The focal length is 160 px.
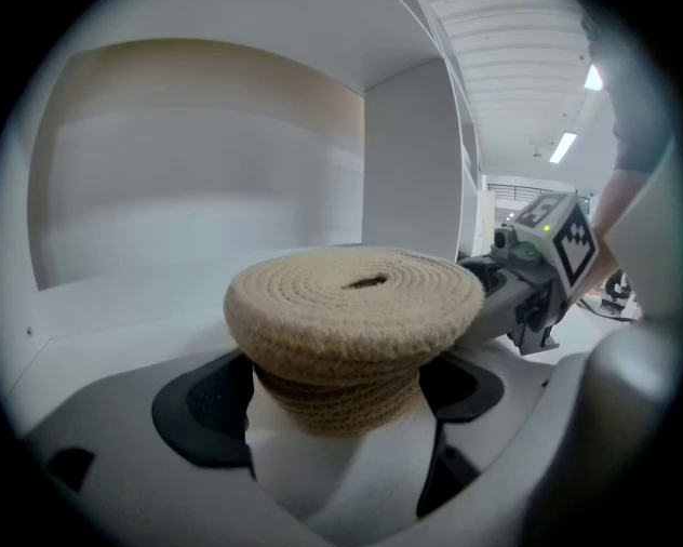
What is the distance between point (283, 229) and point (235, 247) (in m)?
0.122

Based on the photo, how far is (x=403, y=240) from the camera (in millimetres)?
323

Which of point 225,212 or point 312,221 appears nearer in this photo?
point 225,212

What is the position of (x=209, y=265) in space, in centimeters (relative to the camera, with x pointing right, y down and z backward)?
(-27.6, -1.7, -28.5)

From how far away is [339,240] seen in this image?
511 mm

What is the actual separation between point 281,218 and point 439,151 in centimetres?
36.4

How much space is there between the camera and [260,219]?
13.39 inches

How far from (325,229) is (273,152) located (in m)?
0.244

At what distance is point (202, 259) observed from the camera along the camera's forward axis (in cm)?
27.4

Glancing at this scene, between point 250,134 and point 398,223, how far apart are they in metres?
0.381

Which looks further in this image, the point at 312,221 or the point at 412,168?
the point at 312,221

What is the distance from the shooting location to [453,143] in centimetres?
20.2

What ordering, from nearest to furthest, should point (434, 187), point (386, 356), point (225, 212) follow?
point (386, 356) < point (434, 187) < point (225, 212)

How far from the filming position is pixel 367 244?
399mm

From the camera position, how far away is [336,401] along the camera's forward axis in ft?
0.237

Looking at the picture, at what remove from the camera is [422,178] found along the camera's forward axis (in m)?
0.264

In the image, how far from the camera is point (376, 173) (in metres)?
0.338

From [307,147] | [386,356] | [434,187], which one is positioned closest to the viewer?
[386,356]

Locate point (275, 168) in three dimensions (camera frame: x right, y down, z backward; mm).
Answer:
(-155, -246, -326)

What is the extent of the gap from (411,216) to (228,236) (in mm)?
379

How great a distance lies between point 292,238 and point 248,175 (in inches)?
7.12

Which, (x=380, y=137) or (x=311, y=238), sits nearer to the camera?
(x=380, y=137)

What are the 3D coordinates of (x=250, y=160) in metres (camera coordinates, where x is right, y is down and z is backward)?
(-0.199, -0.246, -0.285)
